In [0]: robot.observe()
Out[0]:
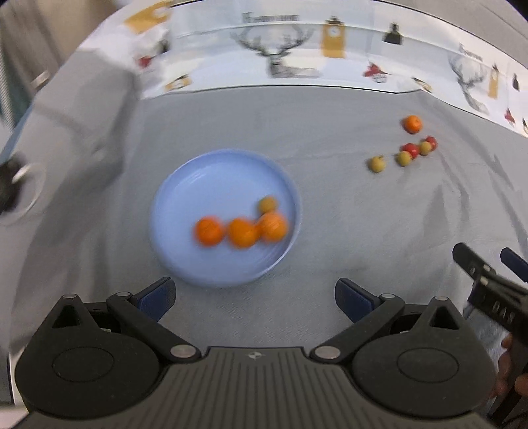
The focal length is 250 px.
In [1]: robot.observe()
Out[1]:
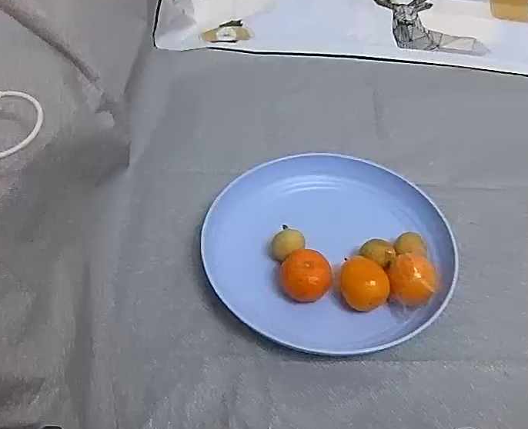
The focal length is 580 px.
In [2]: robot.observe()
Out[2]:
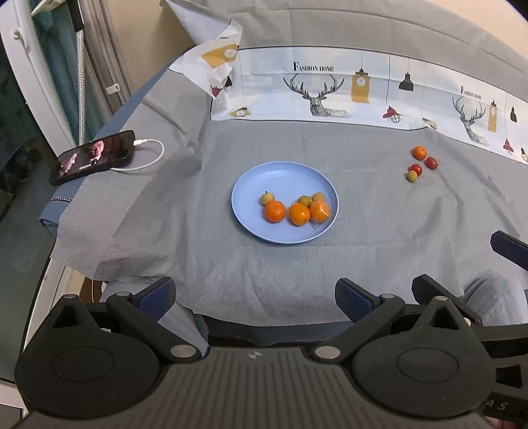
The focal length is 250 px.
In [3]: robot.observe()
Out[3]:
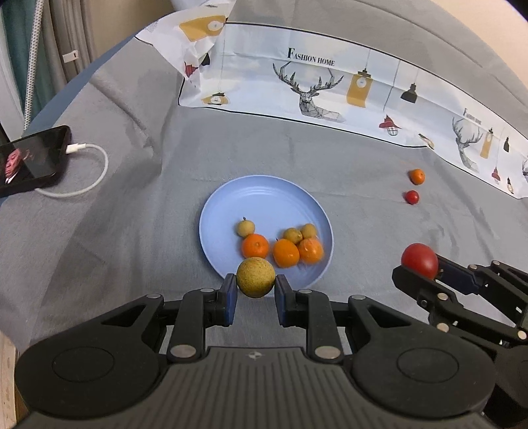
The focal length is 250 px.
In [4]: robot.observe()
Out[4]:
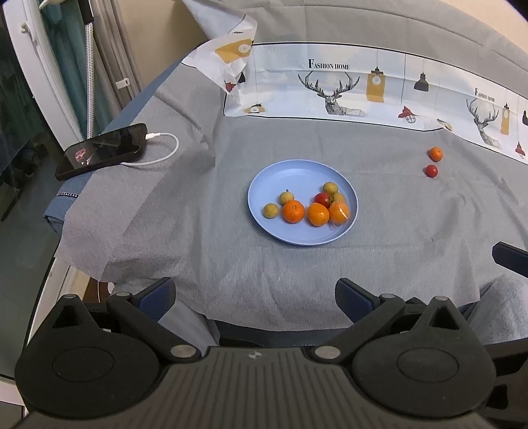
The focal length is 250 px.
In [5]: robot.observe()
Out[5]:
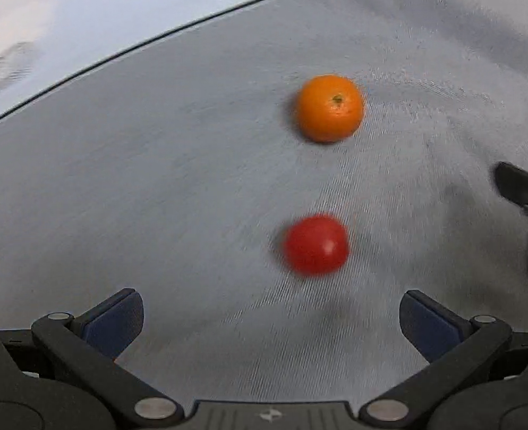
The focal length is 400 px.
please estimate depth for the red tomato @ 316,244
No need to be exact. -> ~18 centimeters
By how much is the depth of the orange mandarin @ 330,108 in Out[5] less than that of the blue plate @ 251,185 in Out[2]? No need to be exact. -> 28 centimeters
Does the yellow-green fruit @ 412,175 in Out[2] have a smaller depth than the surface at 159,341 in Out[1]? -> No
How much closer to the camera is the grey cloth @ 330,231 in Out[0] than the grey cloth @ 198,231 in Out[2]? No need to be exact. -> 11 centimeters
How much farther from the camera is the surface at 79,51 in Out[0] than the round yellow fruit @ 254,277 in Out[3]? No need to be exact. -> 14 centimeters
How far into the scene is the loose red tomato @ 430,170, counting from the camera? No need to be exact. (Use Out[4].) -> ~46 centimeters
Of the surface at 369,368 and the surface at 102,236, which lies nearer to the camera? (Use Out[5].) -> The surface at 369,368
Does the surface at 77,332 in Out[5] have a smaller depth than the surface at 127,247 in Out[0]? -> Yes
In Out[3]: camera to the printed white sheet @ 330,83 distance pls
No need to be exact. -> ~57 centimeters
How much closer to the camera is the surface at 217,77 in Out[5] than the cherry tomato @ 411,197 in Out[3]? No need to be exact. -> 21 centimeters
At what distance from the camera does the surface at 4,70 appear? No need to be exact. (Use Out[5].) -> ~26 centimeters
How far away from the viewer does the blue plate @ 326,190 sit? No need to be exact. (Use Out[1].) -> ~49 centimeters
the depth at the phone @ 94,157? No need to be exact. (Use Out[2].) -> ~31 centimeters
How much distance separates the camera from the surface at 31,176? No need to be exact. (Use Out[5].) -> ~22 centimeters
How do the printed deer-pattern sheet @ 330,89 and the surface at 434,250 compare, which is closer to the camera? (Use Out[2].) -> The surface at 434,250
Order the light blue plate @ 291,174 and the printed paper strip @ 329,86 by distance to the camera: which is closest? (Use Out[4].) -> The light blue plate
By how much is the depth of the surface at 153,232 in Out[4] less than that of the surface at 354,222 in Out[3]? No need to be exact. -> 11 centimeters
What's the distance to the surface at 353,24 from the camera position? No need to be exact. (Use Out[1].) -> ~70 centimeters
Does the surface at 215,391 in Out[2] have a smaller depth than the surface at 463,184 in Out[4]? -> Yes
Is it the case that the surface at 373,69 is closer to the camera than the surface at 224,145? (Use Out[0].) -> No
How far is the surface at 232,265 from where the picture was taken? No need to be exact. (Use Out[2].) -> ~39 centimeters
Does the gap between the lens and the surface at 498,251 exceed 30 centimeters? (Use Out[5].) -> No
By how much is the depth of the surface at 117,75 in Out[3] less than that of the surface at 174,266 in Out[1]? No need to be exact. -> 19 centimeters
